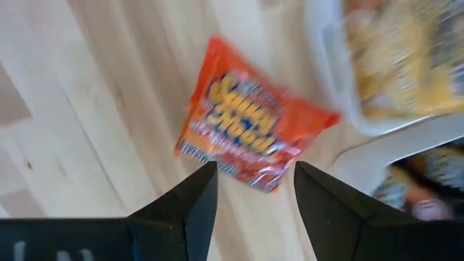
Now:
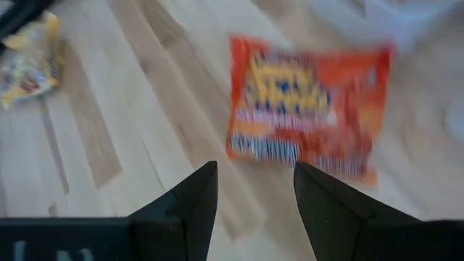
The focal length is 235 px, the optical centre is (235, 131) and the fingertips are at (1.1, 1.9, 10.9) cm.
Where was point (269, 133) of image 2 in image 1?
[218, 154]
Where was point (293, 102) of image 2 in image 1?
[249, 139]
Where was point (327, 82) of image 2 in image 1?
[281, 134]
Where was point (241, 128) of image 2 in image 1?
[193, 138]
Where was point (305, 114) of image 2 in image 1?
[253, 152]
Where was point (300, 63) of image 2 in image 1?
[269, 108]
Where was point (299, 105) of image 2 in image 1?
[252, 143]
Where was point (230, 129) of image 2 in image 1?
[183, 134]
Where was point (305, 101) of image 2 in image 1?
[258, 143]
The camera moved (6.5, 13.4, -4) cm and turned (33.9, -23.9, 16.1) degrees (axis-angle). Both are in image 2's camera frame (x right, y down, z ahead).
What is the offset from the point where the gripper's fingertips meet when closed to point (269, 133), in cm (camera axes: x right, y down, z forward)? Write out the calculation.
Match in image 1: (218, 154)
Lens distortion: small
Without the rotation = (218, 154) rotated by (-33.9, 23.9, -16.1) degrees = (368, 323)
Shift in y = 323 − 133 = 190 px
Pixels from centre = 323 − 131 = 192 px
Depth = (focal length × move down − pixels from centre × move ahead) / shift = (235 × 13.4 − 192 × (-4)) / 190 = (3149 − (-768)) / 190 = 3917 / 190 = 20.6 cm
Right of the camera = (x − centre x) × depth / focal length = (269 − 235) × 20.6 / 235 = 3.0 cm
Down from the camera = (y − centre y) × depth / focal length = (133 − 131) × 20.6 / 235 = 0.2 cm
Offset = (right, down, depth) − fingertips = (3.0, 0.2, 20.6) − (1.1, 1.9, 10.9) = (1.9, -1.7, 9.7) cm
Between the fingers? no
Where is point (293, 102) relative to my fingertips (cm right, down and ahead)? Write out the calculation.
Match in image 1: (249, 139)
Lens distortion: small
Without the rotation = (249, 139) rotated by (-33.9, 23.9, -16.1) degrees = (404, 290)
Shift in y = 290 − 102 = 188 px
Pixels from centre = 290 − 131 = 159 px
Depth = (focal length × move down − pixels from centre × move ahead) / shift = (235 × 13.4 − 159 × (-4)) / 188 = (3149 − (-636)) / 188 = 3785 / 188 = 20.1 cm
Right of the camera = (x − centre x) × depth / focal length = (293 − 235) × 20.1 / 235 = 5.0 cm
Down from the camera = (y − centre y) × depth / focal length = (102 − 131) × 20.1 / 235 = -2.5 cm
Offset = (right, down, depth) − fingertips = (5.0, -2.5, 20.1) − (1.1, 1.9, 10.9) = (3.9, -4.4, 9.2) cm
Between the fingers? no
